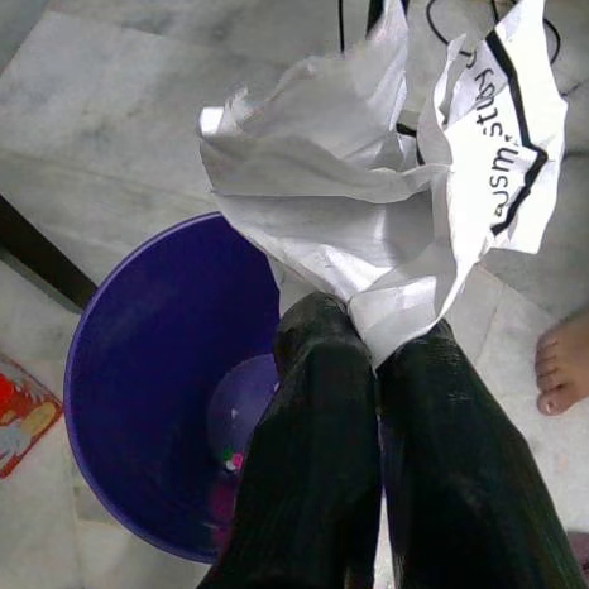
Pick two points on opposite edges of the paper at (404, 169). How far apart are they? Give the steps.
Physical span ~ 6.9 cm
Endpoints: (265, 252), (553, 81)
Apparent span = sqrt((553 - 265)**2 + (252 - 81)**2) = 335 px
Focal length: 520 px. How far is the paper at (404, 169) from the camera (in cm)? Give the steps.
Depth = focal length * physical span / apparent span = 520 * 6.9 / 335 = 10.7 cm
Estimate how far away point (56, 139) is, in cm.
80.4
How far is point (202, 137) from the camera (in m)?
0.10
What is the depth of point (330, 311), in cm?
8.6
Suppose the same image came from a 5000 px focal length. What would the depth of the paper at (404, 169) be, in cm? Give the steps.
Depth = focal length * physical span / apparent span = 5000 * 6.9 / 335 = 103.0 cm
